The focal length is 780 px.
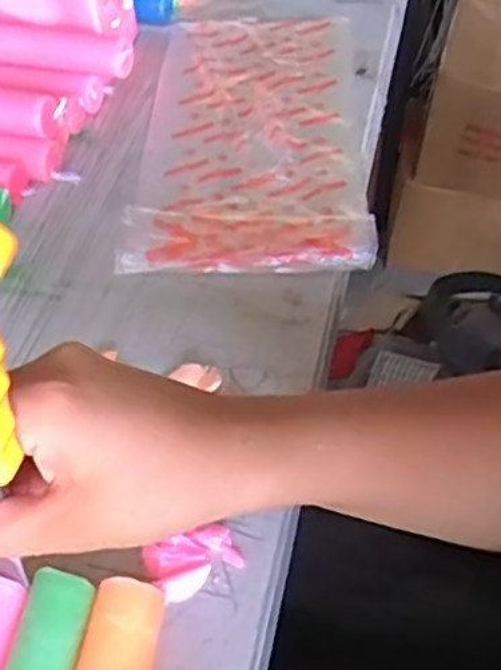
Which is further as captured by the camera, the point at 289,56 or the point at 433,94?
the point at 433,94

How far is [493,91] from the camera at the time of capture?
1206 millimetres

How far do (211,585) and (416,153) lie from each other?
1113mm

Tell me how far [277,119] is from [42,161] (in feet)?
0.558

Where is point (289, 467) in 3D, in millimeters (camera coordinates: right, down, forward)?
(14, 48, 286)

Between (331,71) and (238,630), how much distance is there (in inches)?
17.36

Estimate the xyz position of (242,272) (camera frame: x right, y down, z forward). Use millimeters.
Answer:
(-5, -38, 473)

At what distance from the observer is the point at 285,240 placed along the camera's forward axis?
47.9cm

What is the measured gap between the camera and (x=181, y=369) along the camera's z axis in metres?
0.424

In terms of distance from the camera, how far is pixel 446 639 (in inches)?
18.60

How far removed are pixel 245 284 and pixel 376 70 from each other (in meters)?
0.266

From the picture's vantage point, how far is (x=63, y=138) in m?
0.542

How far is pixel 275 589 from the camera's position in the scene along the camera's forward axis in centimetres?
35.7

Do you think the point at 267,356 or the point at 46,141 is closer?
the point at 267,356

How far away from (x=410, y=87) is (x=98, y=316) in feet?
4.018

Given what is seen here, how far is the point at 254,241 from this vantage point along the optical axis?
48.0cm

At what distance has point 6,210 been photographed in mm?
492

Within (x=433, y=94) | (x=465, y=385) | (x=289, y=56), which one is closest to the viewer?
(x=465, y=385)

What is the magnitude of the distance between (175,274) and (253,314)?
0.054m

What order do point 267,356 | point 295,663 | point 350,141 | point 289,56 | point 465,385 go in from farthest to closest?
point 289,56
point 350,141
point 295,663
point 267,356
point 465,385

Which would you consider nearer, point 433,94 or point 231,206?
point 231,206

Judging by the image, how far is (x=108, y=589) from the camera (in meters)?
0.317

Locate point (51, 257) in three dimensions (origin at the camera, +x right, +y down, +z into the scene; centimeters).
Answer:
(-12.5, -4.9, 48.5)
